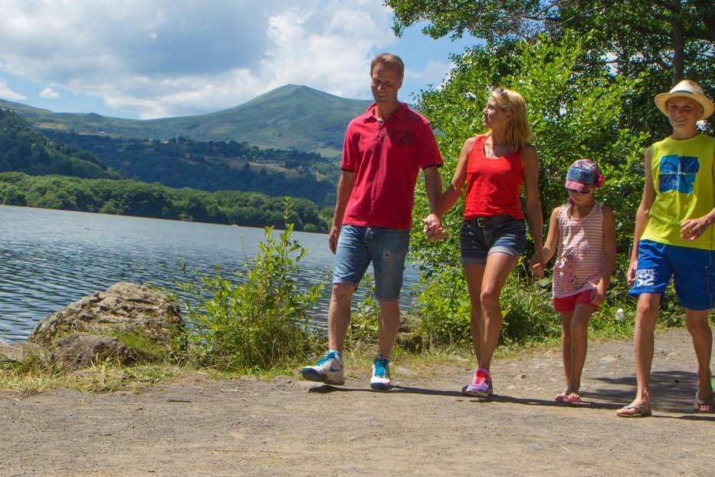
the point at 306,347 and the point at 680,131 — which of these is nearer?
the point at 680,131

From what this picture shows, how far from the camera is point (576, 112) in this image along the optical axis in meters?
12.2

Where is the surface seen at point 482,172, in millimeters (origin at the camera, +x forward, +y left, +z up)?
(6620, -868, 472)

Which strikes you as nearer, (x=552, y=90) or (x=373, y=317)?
(x=373, y=317)

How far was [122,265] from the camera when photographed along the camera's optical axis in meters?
40.2

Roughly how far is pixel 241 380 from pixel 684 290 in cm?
306

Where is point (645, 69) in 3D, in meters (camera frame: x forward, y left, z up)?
(20.31, -6.09, 3.62)

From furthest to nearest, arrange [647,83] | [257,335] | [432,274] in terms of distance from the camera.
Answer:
[647,83], [432,274], [257,335]

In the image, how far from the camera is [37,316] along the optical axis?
19.6 metres

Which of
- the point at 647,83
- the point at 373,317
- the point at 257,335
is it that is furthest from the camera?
the point at 647,83

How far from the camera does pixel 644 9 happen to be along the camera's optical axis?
19.5 meters

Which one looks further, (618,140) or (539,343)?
(618,140)

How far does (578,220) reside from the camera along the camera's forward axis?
6600mm

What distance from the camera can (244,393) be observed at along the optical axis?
6.20 meters

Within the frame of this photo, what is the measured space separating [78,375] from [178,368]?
849 mm

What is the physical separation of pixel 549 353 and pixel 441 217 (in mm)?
3233

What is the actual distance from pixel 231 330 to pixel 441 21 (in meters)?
12.7

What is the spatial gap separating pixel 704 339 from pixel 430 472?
2714 mm

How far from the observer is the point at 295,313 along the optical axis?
7.92m

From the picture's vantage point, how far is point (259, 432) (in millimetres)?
4967

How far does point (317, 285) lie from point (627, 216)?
657 centimetres

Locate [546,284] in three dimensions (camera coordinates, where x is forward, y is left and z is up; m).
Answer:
(11.27, -2.22, -0.54)

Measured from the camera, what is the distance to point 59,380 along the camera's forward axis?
246 inches
